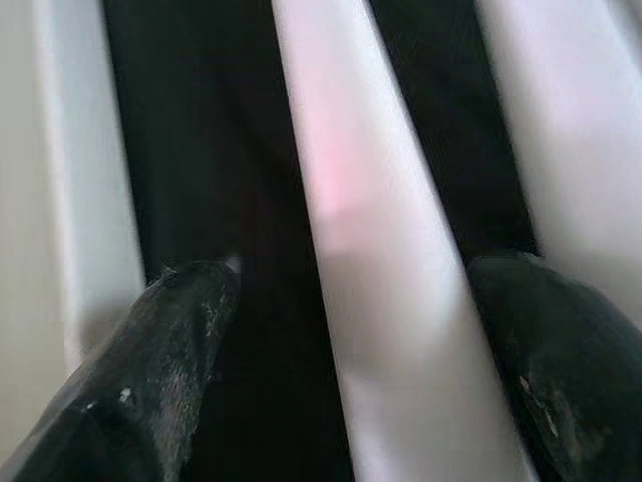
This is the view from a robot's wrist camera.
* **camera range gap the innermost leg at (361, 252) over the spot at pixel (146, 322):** 23 mm
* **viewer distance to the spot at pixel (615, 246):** 83 mm
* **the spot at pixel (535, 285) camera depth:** 76 mm
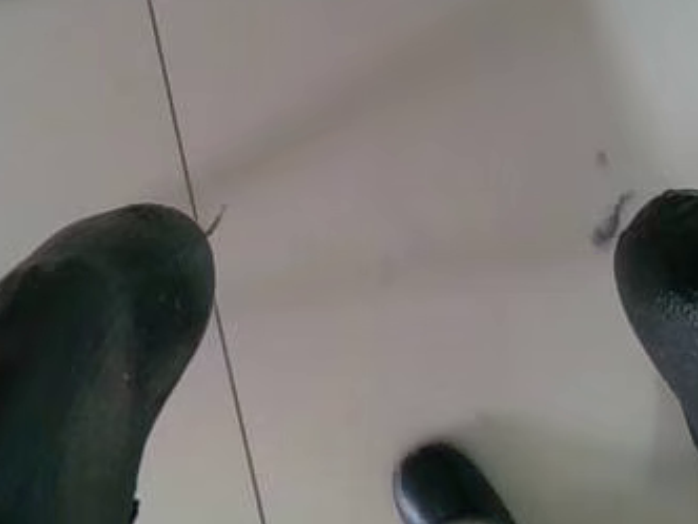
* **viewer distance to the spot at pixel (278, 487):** 673 mm
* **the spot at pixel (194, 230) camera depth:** 100 mm
